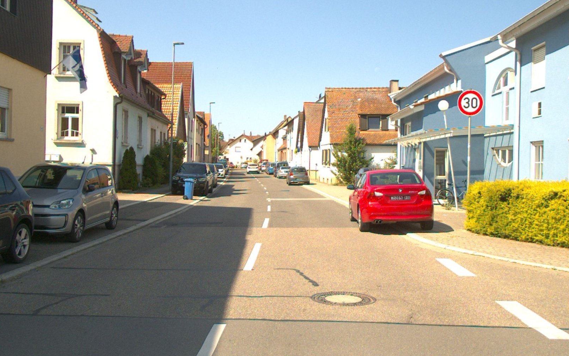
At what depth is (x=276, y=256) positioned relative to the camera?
9916mm

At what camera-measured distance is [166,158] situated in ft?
132

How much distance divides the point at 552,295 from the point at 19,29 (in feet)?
48.1

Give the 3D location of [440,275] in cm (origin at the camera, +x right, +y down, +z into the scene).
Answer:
(227, 135, 835)

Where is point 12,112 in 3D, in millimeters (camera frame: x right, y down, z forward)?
(-7585, -1754, 15710)

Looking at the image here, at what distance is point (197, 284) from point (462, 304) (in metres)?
3.29

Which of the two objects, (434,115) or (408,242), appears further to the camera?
(434,115)

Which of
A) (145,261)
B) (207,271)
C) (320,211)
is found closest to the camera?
(207,271)

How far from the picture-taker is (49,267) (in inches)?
338

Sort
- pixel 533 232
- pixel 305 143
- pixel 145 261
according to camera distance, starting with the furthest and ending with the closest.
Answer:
pixel 305 143 → pixel 533 232 → pixel 145 261

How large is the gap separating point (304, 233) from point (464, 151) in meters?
12.0

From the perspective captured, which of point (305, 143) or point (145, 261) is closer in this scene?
point (145, 261)

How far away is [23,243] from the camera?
885 centimetres

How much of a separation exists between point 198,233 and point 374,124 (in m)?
34.1

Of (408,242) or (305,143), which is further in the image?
(305,143)

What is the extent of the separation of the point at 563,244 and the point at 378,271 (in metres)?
4.33

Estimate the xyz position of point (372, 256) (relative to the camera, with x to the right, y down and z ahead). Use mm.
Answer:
(1547, 1320, 10124)

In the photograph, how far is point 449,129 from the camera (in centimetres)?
2341

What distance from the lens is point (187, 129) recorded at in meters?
59.5

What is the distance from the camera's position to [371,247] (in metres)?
11.4

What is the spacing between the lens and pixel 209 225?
15553 millimetres

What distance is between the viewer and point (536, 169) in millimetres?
17592

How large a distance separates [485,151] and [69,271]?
19.0 meters
